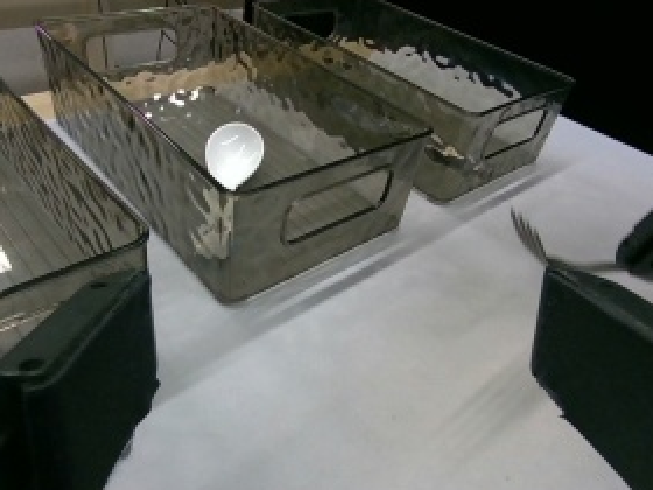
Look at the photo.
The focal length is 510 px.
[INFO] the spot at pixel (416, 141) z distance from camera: 31 cm
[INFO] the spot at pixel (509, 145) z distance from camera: 42 cm
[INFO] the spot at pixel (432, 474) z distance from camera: 22 cm
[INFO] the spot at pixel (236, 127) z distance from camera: 38 cm
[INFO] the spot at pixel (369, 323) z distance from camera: 29 cm
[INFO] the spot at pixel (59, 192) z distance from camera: 28 cm
